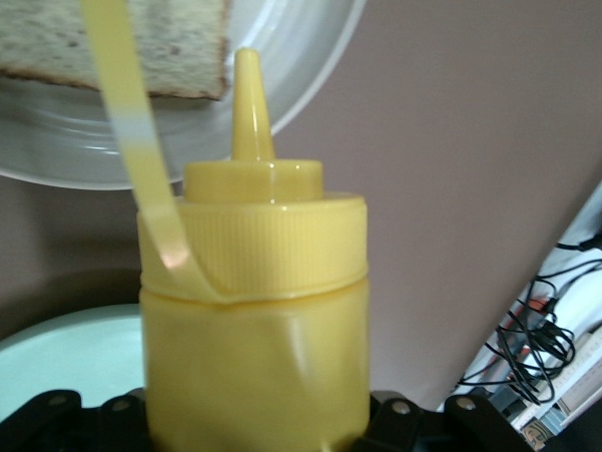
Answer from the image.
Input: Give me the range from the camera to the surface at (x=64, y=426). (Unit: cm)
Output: 10.0
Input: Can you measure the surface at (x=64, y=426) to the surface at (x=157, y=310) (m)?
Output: 0.049
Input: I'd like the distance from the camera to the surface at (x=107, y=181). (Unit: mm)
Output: 171
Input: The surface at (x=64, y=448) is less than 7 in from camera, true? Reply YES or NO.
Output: YES.
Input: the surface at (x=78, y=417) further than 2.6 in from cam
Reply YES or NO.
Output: YES.
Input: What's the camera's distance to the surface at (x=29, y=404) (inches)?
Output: 4.0
